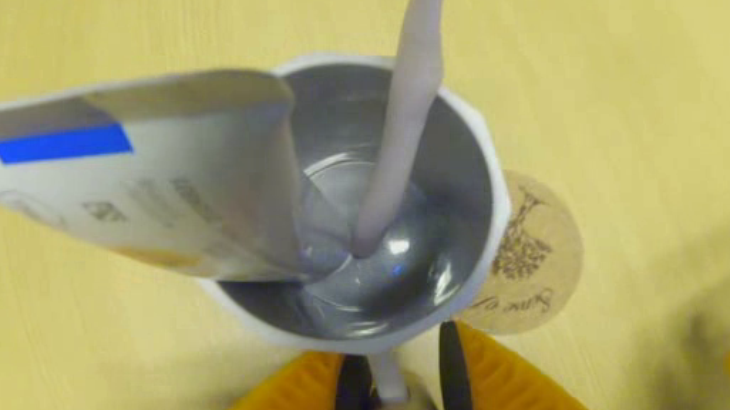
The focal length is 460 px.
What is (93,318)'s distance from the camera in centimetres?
20.6

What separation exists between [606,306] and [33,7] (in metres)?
0.461

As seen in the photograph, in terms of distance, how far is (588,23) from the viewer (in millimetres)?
284

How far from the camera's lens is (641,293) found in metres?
0.233

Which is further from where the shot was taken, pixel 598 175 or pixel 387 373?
pixel 598 175

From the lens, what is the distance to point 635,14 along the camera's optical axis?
294 millimetres

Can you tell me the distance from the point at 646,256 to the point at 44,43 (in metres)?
0.431

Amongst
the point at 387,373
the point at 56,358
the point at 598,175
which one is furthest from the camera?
the point at 598,175

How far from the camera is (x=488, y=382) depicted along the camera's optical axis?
0.113 metres

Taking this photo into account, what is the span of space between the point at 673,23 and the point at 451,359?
0.370m

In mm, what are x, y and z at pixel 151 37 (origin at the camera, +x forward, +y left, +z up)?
(252, 140, 116)

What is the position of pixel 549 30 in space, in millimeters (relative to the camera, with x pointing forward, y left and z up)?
(279, -130, 137)

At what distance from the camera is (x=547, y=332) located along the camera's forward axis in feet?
0.736

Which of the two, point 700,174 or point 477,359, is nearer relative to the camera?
point 477,359

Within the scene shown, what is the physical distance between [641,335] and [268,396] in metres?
0.223

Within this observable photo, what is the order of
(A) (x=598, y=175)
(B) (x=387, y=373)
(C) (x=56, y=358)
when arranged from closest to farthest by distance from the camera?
1. (B) (x=387, y=373)
2. (C) (x=56, y=358)
3. (A) (x=598, y=175)

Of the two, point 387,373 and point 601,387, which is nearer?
point 387,373

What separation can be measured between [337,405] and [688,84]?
350 mm

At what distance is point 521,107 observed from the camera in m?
0.260

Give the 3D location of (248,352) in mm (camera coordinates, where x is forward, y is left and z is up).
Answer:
(211, 58, -84)

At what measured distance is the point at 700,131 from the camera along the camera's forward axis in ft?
0.880

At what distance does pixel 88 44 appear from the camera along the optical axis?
247 millimetres

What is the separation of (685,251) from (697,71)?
0.575 feet
